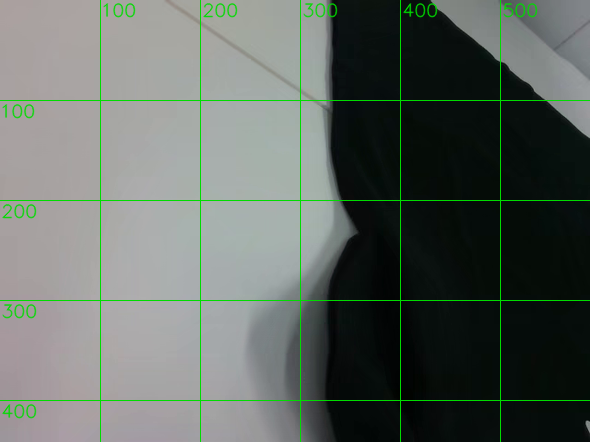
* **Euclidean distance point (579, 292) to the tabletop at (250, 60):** 27.7 cm.
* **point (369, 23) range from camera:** 44.8 cm.
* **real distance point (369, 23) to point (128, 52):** 25.2 cm.
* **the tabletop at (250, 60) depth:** 31.3 cm.
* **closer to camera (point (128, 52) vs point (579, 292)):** Point (128, 52).
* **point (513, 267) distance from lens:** 35.5 cm.
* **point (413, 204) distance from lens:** 32.5 cm.
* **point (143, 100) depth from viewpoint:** 23.9 cm.
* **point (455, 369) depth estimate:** 25.5 cm.
